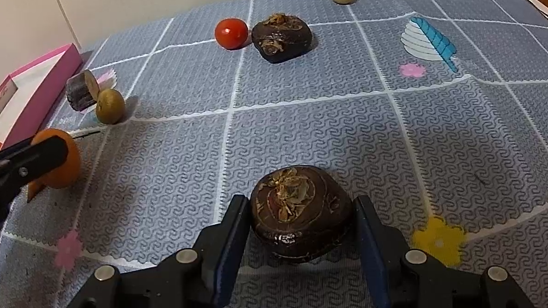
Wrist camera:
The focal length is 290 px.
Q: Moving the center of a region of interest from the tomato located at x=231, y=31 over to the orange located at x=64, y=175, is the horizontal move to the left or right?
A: Left
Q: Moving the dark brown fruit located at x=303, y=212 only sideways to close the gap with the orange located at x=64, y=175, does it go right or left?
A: Left
